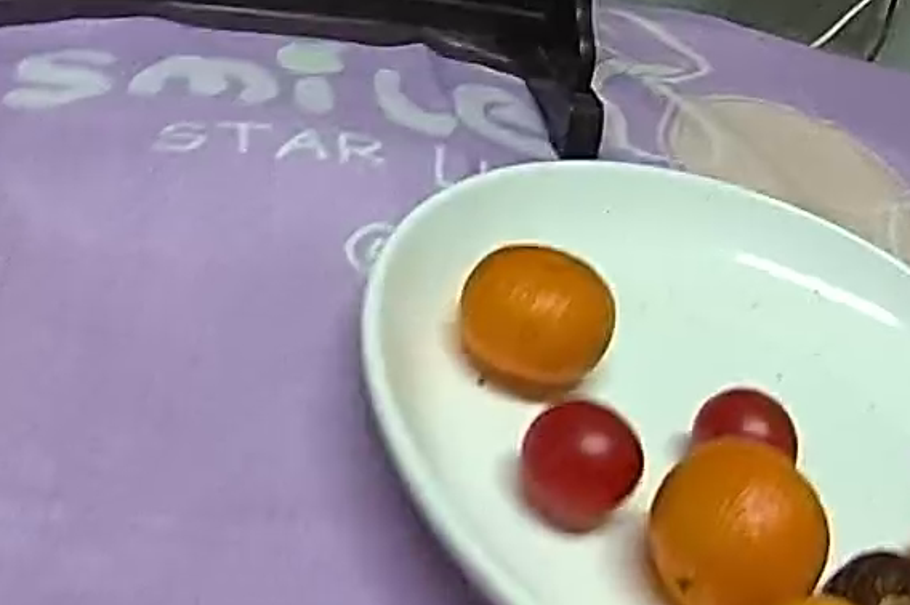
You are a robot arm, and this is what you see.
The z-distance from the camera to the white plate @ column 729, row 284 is 33.7 cm.
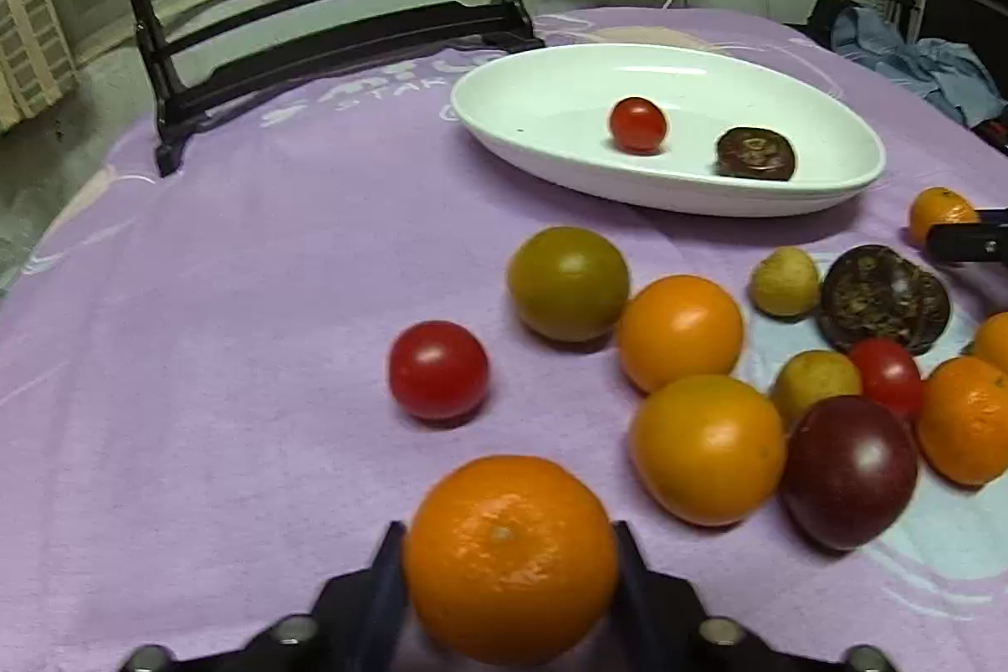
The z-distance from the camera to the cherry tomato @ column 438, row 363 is 13.8 cm.
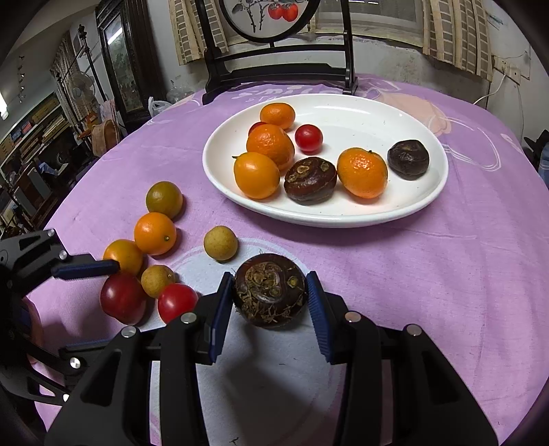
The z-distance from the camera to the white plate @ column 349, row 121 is 24.9 cm.
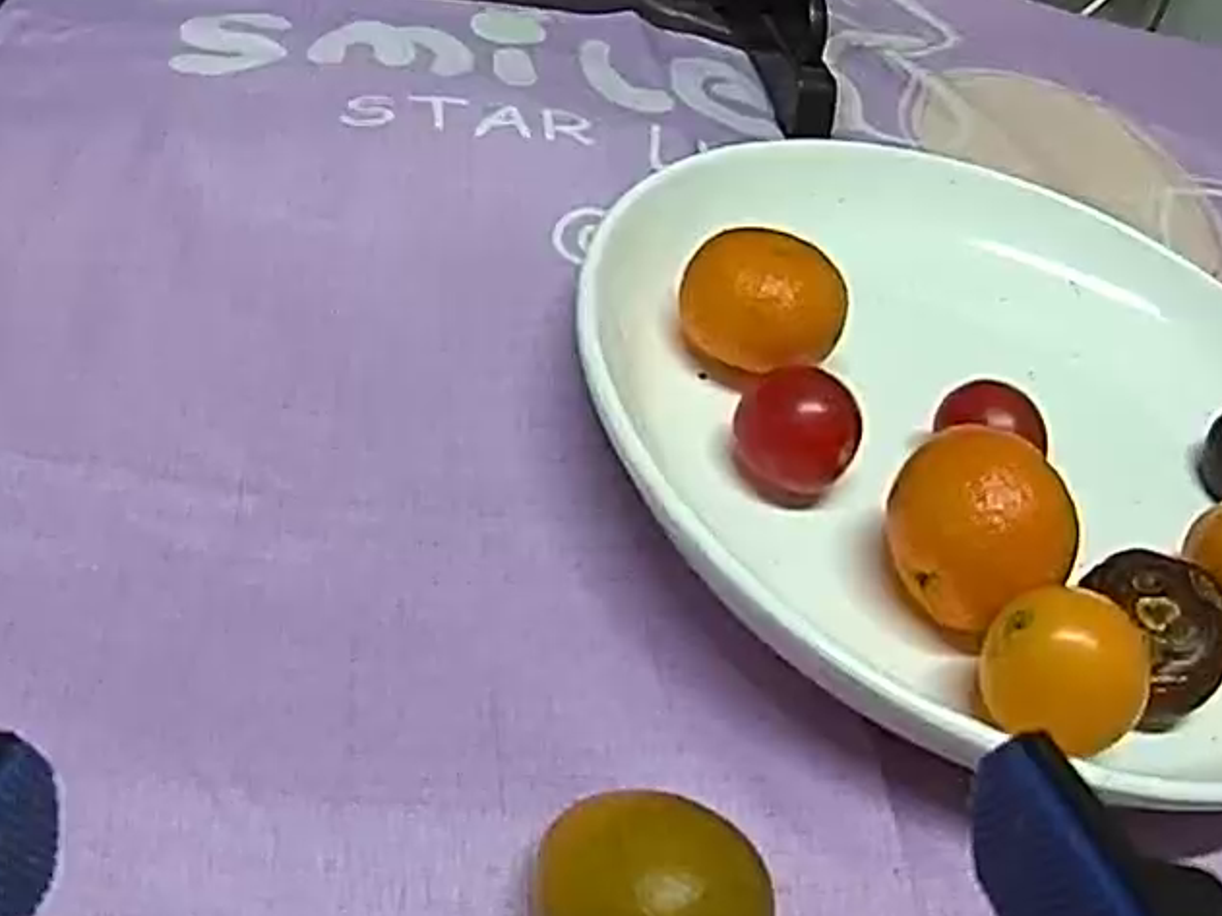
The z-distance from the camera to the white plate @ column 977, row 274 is 36.9 cm.
